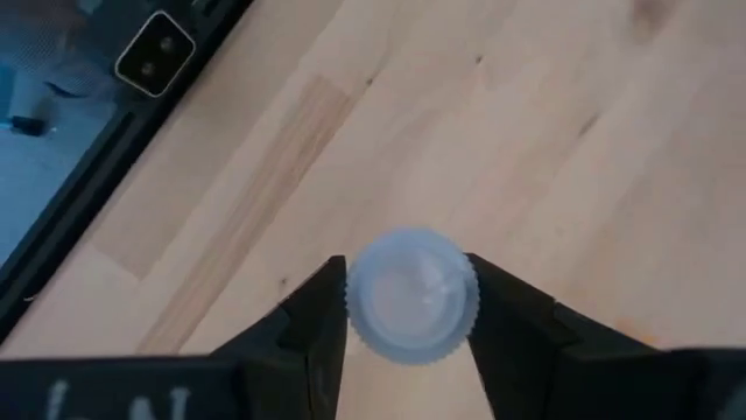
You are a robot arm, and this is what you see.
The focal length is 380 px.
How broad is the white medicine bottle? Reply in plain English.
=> Probably around 31 mm.
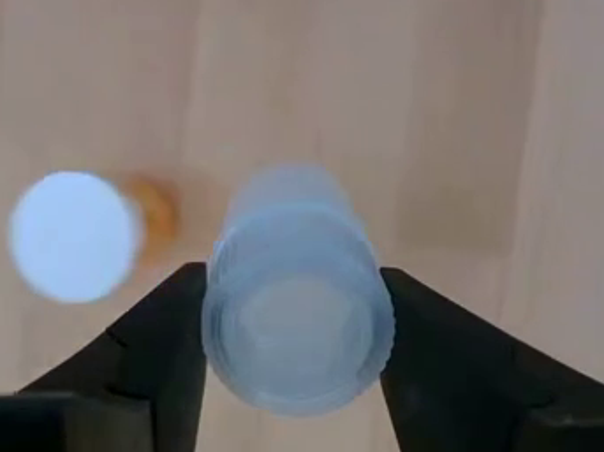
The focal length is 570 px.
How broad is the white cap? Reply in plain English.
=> Probably around 47 mm.
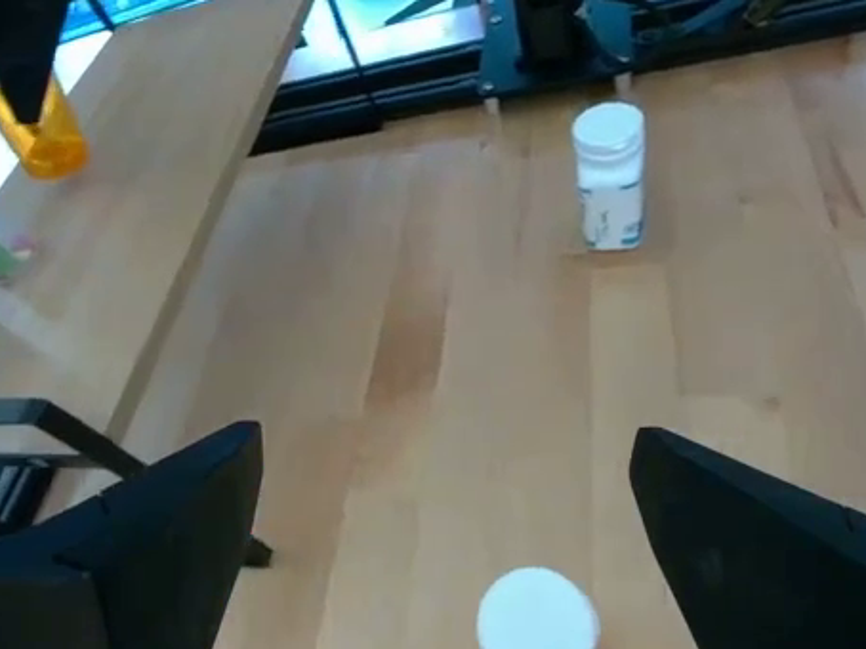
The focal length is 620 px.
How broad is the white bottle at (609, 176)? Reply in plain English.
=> Probably around 39 mm.
